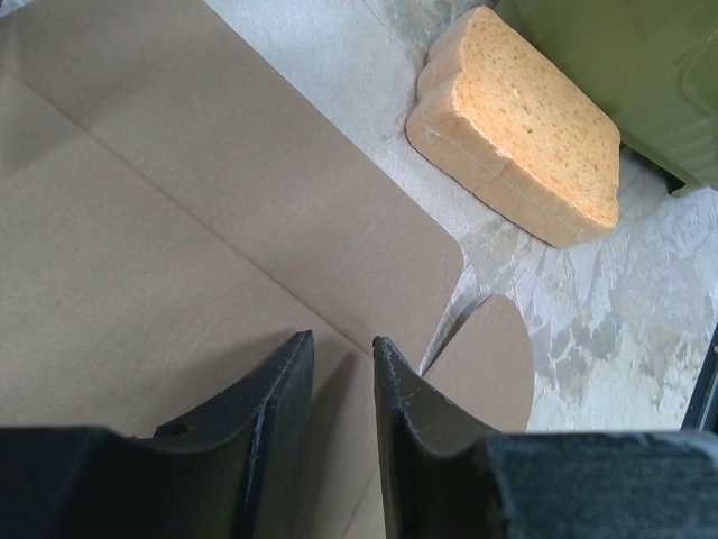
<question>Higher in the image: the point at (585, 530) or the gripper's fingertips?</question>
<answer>The gripper's fingertips</answer>
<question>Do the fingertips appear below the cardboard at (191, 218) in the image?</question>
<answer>Yes</answer>
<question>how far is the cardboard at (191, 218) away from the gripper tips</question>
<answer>Approx. 0.065 metres</answer>
